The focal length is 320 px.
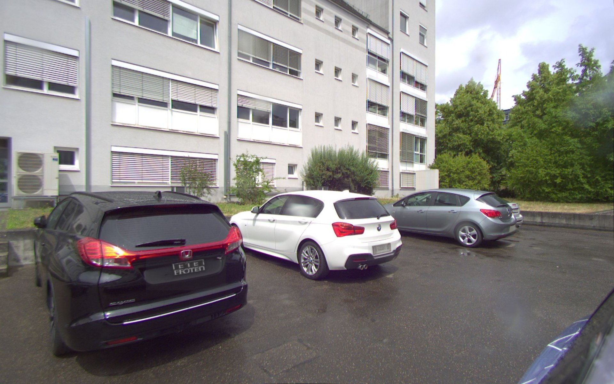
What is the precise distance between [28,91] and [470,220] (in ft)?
45.6

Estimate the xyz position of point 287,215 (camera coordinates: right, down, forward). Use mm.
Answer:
(-279, 481, 5899)

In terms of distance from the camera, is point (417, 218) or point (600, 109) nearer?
point (417, 218)

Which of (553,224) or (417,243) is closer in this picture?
(417,243)

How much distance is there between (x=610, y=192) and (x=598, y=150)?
2327mm

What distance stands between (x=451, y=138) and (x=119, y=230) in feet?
132

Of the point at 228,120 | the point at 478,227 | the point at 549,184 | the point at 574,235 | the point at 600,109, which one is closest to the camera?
the point at 478,227

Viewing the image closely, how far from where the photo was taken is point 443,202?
893 cm

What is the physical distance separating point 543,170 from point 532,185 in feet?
5.89

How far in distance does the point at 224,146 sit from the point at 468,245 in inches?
424

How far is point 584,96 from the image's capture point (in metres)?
19.3

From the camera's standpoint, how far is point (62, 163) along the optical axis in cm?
1084

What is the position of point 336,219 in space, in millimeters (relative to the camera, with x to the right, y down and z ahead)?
(541, 484, 5104)

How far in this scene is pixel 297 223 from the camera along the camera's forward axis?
564 centimetres

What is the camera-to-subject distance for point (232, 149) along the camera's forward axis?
49.1ft

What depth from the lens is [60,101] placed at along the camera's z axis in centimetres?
1065

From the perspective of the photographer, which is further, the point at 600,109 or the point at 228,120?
the point at 600,109

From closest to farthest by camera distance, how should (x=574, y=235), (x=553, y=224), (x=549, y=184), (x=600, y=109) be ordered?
(x=574, y=235) < (x=553, y=224) < (x=600, y=109) < (x=549, y=184)

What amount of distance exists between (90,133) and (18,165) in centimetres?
230

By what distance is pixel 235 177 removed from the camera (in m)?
12.5

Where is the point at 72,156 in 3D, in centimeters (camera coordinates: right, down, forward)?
(-795, -105, 1095)

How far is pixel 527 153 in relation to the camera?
19.2 meters

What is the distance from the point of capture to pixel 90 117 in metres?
11.2
